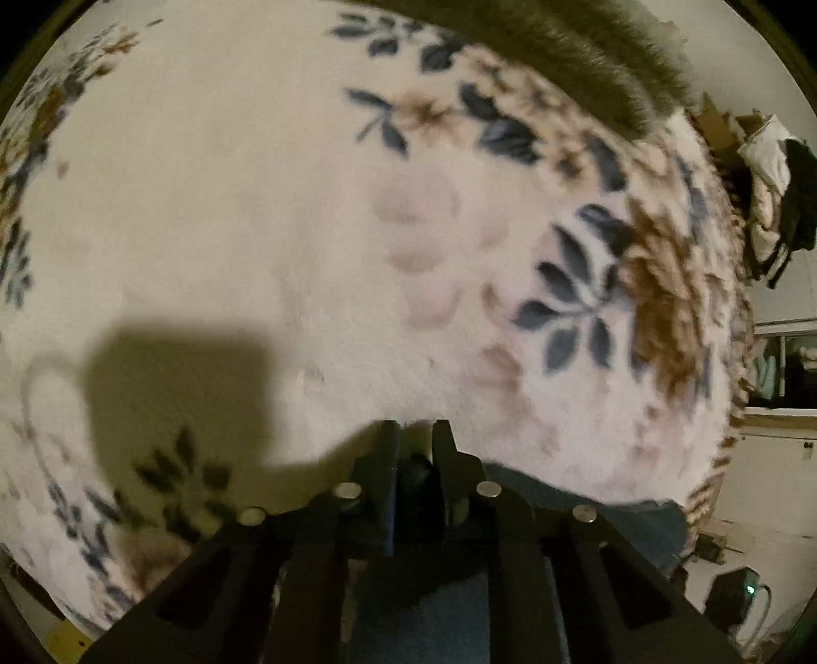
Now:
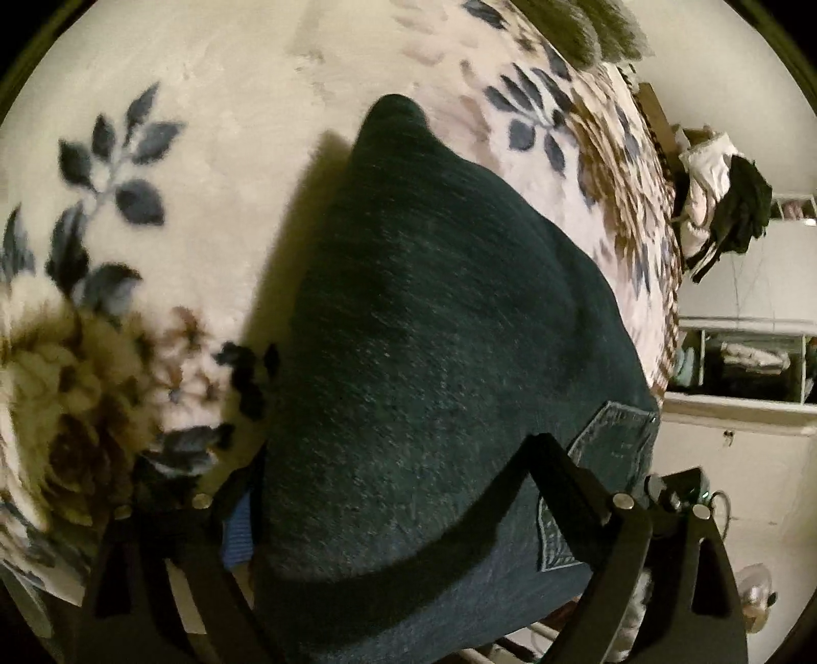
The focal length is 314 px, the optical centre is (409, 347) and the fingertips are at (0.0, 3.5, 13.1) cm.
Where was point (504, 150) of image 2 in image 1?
[539, 381]
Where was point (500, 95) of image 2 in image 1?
[536, 304]
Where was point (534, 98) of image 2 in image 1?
[580, 274]
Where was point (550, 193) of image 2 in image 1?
[590, 398]
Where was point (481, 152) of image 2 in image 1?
[510, 403]
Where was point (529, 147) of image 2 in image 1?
[569, 357]
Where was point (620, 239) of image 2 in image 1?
[674, 377]
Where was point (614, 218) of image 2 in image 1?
[669, 358]
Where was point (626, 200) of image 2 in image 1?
[688, 317]
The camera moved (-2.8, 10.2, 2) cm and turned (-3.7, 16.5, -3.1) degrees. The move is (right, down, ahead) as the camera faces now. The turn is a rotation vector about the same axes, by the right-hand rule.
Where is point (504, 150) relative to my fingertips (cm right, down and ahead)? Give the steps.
Same point in image 1: (539, 381)
Lens distortion: too large to triangulate
Depth ≈ 12.0 cm
Right of the camera ≈ 4.4 cm
Down from the camera ≈ -9.1 cm
Offset = (right, down, depth) − fingertips = (4.4, -9.1, 12.0) − (0.0, 3.5, 13.1) = (4.4, -12.6, -1.1) cm
If I closed now, would that point be between the fingertips? no
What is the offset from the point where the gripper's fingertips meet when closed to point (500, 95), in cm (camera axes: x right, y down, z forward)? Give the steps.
Same point in image 1: (536, 304)
Lens distortion: too large to triangulate
Depth ≈ 11.4 cm
Right of the camera ≈ 4.5 cm
Down from the camera ≈ -12.6 cm
Offset = (right, down, depth) − fingertips = (4.5, -12.6, 11.4) − (0.0, 3.5, 13.1) = (4.5, -16.1, -1.7) cm
If I closed now, would that point be between the fingertips? no
